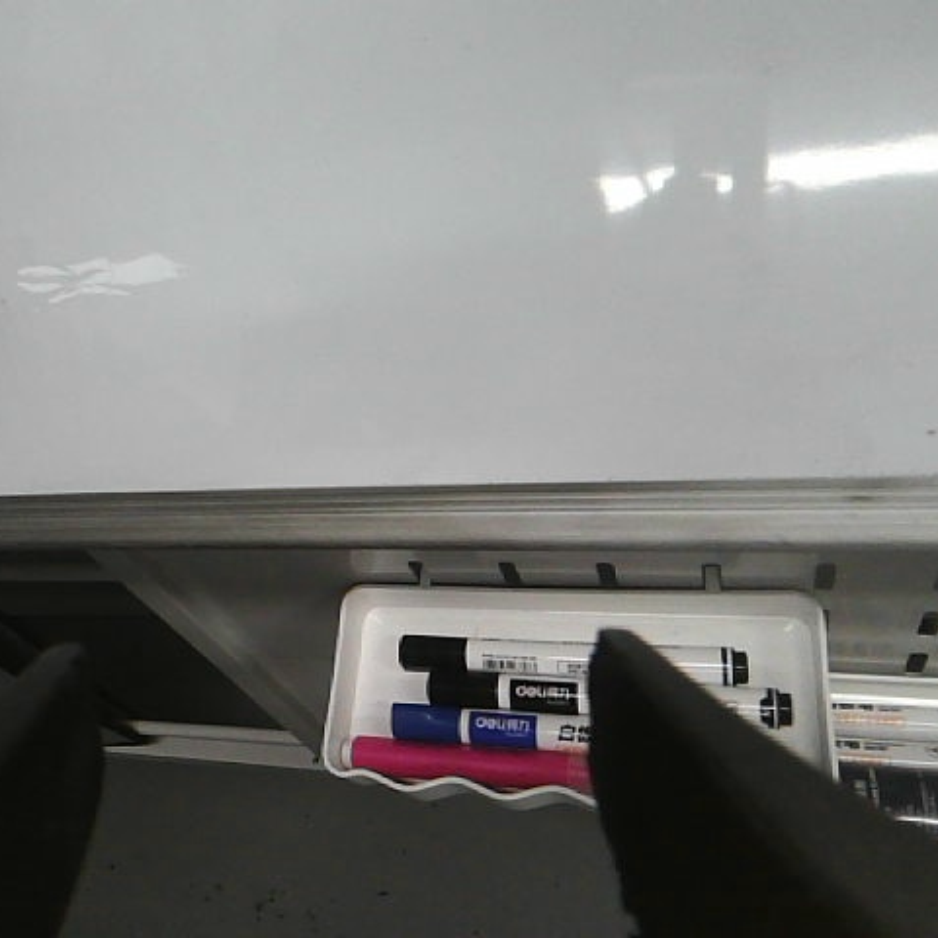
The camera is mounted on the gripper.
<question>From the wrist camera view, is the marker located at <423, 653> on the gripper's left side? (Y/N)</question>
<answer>N</answer>
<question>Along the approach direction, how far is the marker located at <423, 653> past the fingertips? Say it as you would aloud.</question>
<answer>Twenty-eight centimetres</answer>
